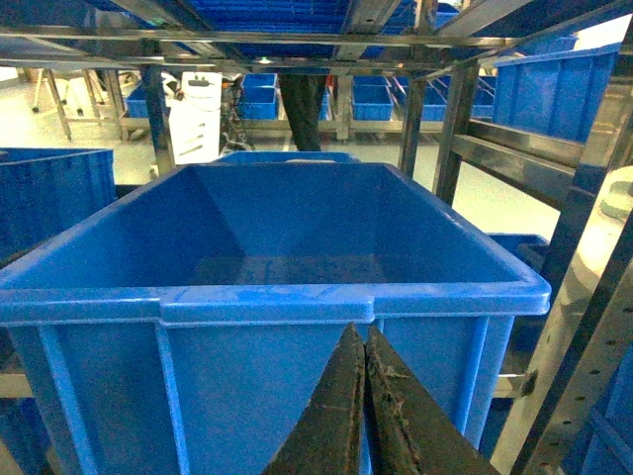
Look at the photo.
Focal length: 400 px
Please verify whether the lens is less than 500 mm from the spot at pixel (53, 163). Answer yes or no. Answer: No.
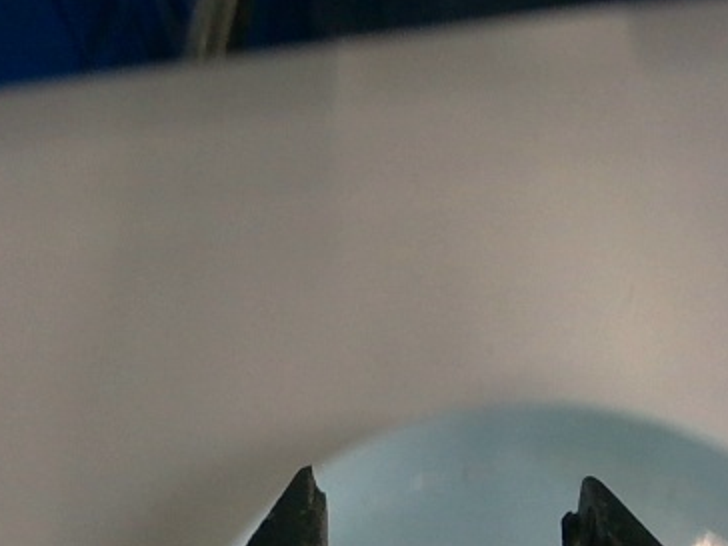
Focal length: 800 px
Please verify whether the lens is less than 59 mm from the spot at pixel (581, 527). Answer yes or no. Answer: No.
